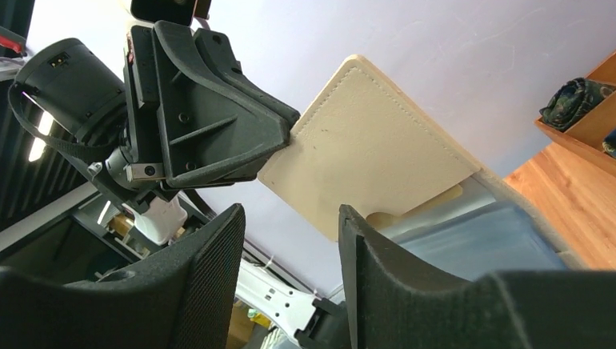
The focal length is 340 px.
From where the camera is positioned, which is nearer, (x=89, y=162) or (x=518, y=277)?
(x=518, y=277)

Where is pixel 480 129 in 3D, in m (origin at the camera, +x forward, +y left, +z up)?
(0.608, -0.305, 0.080)

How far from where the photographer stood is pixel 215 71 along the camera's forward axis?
206 millimetres

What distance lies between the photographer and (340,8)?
57.8 cm

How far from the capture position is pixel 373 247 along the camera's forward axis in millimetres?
94

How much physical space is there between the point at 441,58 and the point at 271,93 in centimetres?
31.5

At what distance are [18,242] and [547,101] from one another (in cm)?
464.8

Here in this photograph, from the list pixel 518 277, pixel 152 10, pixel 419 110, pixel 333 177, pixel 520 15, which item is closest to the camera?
pixel 518 277

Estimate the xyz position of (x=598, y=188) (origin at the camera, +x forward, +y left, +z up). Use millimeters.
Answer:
(426, -360, -17)

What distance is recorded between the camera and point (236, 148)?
177 millimetres

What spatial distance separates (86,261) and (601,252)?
4959 millimetres

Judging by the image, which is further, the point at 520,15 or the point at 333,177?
the point at 520,15

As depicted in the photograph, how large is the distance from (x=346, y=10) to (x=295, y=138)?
504 millimetres

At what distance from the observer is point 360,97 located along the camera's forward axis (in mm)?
124

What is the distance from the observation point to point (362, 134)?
13.4cm

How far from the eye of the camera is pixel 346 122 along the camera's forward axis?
0.134 m

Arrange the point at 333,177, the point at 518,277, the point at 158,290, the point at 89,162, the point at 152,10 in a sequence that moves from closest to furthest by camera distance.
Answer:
the point at 518,277, the point at 158,290, the point at 333,177, the point at 152,10, the point at 89,162

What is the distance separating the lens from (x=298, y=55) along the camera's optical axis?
631 mm

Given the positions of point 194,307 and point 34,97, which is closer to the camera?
point 194,307

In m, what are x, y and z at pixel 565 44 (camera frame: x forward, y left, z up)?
(0.523, -0.396, 0.200)

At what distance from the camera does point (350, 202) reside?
158mm

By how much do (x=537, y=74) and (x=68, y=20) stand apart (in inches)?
35.42

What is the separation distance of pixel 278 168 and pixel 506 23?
1.763 feet
